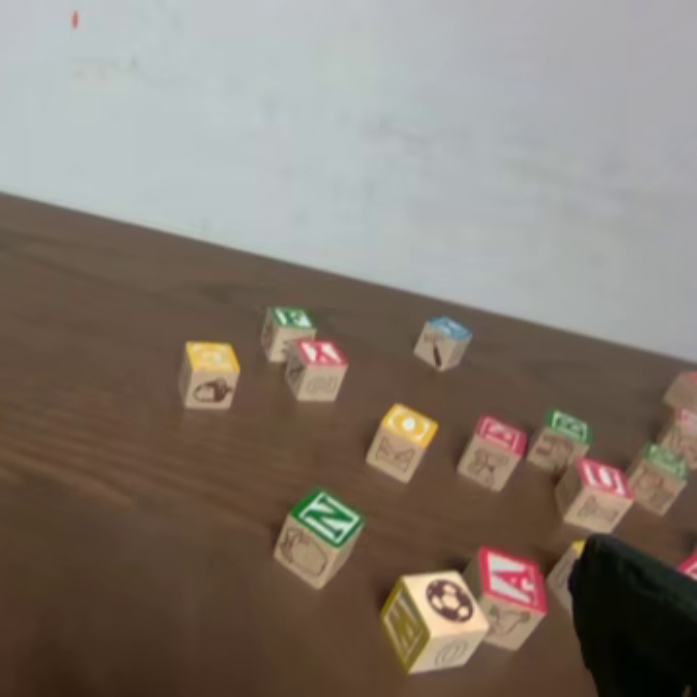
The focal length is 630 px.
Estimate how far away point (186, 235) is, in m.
0.616
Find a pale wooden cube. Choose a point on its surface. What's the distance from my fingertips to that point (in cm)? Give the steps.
Where the fingertips would meet: at (253, 571), depth ≈ 9.5 cm
Pale wooden cube: at (434, 620), depth ≈ 26.1 cm
Ahead = object depth − fingertip depth = 26.1 − 9.5 = 16.6 cm
Right of the fingertips ≈ 7.4 cm
Down from the fingertips ≈ 8.0 cm
Total distance = √(ahead² + right² + down²) = √(16.6² + 7.4² + 8.0²) = 19.9 cm
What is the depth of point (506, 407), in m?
0.481
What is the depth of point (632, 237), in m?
0.590
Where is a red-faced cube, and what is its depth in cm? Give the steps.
Pixel: (498, 442)
Edge pixels: (478, 483), (507, 424)
Size in the image = √((507 − 478)² + (483 − 424)²) = 66 px
True size ≈ 4.2 cm
Distance = focal length × true size / size in the image = 630 × 4.2 / 66 = 40.1 cm
